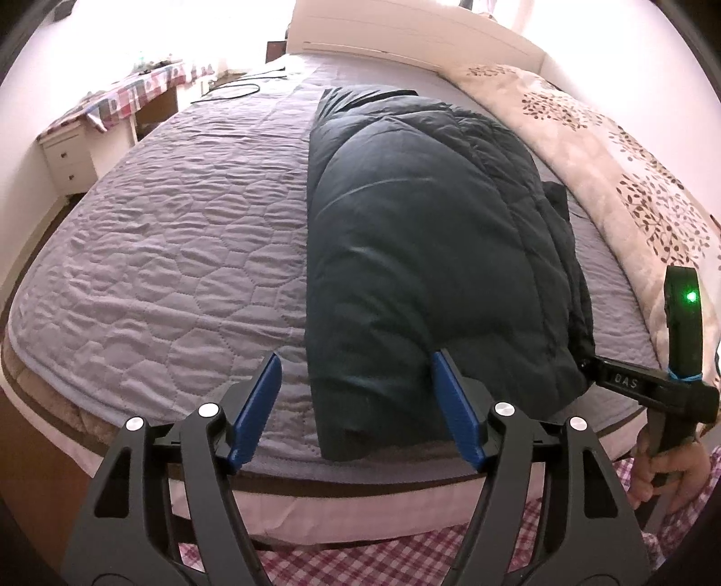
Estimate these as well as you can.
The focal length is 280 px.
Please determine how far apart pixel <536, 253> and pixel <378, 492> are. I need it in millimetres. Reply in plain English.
I get 184 mm.
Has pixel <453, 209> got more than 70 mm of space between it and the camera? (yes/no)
yes
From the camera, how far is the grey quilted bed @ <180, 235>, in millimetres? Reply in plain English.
Around 230 mm.
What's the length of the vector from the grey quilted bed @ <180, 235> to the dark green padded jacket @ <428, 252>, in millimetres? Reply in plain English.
Looks like 237 mm.
